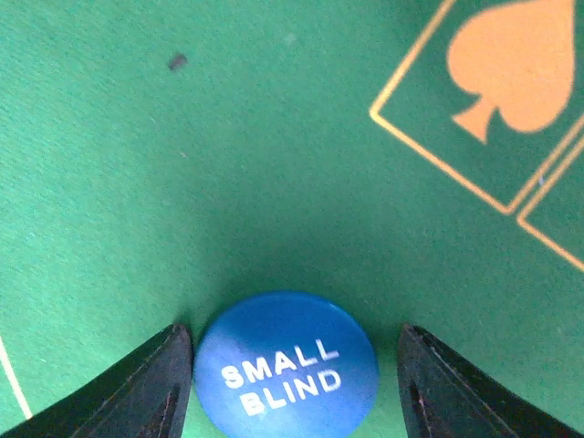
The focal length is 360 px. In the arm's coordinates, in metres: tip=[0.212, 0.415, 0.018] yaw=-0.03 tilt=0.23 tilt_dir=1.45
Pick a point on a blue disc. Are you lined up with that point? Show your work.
Blue disc: pixel (286, 369)
Spot straight below the gripper: (296, 347)
Gap right in the picture ≈ -0.003 m
Gap up in the picture ≈ -0.004 m
Picture right, in the arm's axes = (cos(yaw), sin(yaw)) = (cos(-0.03), sin(-0.03)) = (1.000, -0.030)
Picture up, in the arm's axes = (-sin(yaw), cos(yaw)) = (0.030, 1.000)
Move = gap right × picture right + gap up × picture up = -0.003 × (1.000, -0.030) + (-0.004) × (0.030, 1.000) = (-0.003, -0.004) m
Target = tip + move = (0.212, 0.415) + (-0.003, -0.004) = (0.209, 0.411) m
Length of the move = √((-0.003)² + (-0.004)²) = 0.005 m
Lined up (within 0.02 m)? 0.005 < 0.02, so yes
